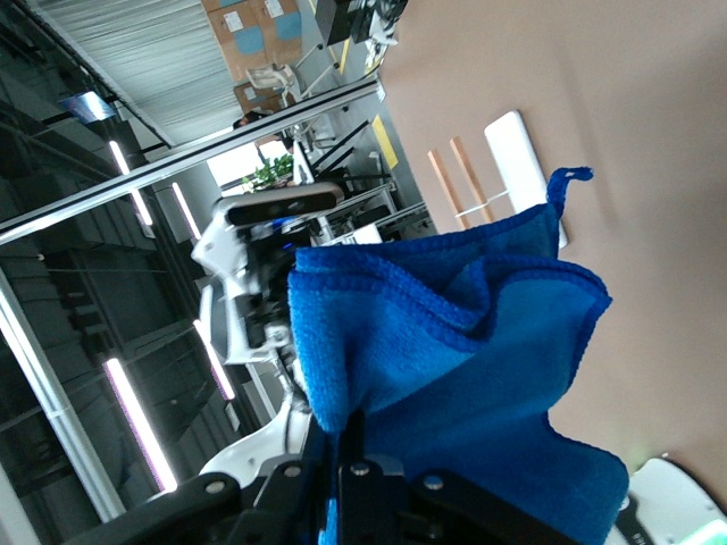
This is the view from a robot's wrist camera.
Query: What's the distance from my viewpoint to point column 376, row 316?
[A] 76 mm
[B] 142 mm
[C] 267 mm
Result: B
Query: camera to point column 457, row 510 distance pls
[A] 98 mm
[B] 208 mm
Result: A
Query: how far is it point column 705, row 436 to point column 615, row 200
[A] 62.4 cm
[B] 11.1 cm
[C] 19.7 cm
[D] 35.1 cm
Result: D
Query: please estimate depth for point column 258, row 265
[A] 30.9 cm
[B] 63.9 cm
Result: A
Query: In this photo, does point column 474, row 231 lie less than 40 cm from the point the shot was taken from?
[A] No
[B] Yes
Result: B
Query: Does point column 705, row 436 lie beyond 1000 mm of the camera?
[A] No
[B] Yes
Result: A
